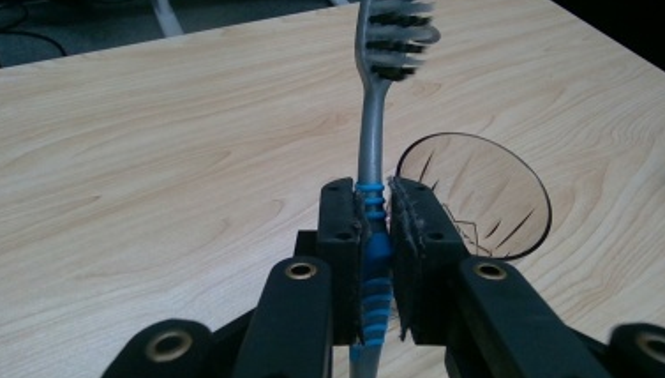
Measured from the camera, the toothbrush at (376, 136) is four inches away.
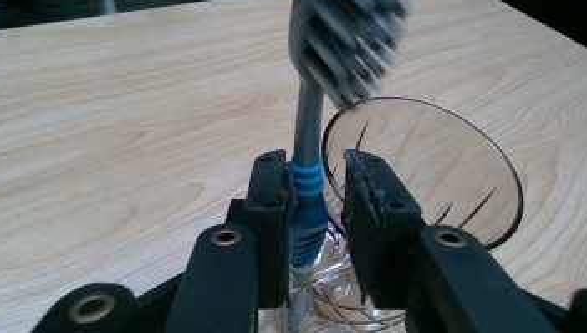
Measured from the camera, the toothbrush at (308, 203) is four inches away.
